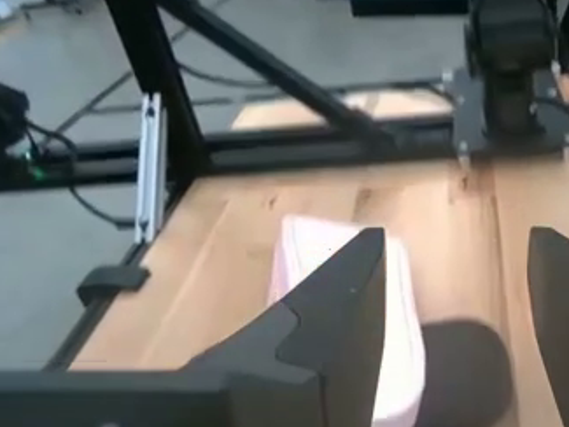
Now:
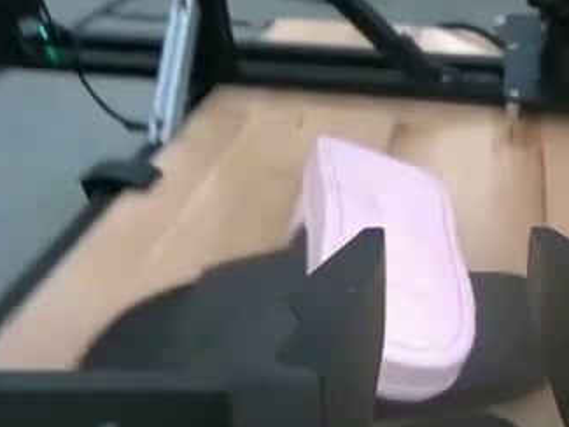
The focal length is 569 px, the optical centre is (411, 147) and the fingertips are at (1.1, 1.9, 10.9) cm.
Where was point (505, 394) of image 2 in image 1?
out of view
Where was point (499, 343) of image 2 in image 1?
[456, 385]
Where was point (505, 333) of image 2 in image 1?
[460, 375]
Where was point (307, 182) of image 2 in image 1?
[276, 259]
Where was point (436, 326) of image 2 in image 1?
[390, 379]
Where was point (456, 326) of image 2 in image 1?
[407, 376]
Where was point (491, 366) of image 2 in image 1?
[451, 407]
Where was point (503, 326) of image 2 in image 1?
[460, 368]
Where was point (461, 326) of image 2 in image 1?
[414, 375]
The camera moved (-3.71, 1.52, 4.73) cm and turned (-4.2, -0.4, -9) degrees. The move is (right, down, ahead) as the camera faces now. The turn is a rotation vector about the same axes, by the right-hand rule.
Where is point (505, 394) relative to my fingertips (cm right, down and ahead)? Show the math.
Same point in image 1: out of view, so can't triangulate
Estimated depth ≈ 28.6 cm
Right of the camera = (x − centre x) × depth / focal length = (505 − 411) × 28.6 / 569 = 4.7 cm
Down from the camera = (y − centre y) × depth / focal length = (394 − 147) × 28.6 / 569 = 12.4 cm
Offset = (right, down, depth) − fingertips = (4.7, 12.4, 28.6) − (1.1, 1.9, 10.9) = (3.6, 10.5, 17.7) cm
Between the fingers? no
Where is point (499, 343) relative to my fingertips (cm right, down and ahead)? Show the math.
Same point in image 1: (456, 385)
Lens distortion: small
Corrected for the turn = (456, 385) rotated by (4.2, 0.4, 9) degrees = (425, 342)
Shift in x = 425 − 499 = -74 px
Pixels from centre = 425 − 411 = 14 px
Depth = (focal length × move right − pixels from centre × move ahead) / shift = (569 × (-3.71) − 14 × 4.73) / (-74) = (-2110.99 − 66.22) / (-74) = -2177.21 / (-74) = 29.4 cm
Right of the camera = (x − centre x) × depth / focal length = (499 − 411) × 29.4 / 569 = 4.5 cm
Down from the camera = (y − centre y) × depth / focal length = (343 − 147) × 29.4 / 569 = 10.1 cm
Offset = (right, down, depth) − fingertips = (4.5, 10.1, 29.4) − (1.1, 1.9, 10.9) = (3.4, 8.2, 18.5) cm
Between the fingers? no
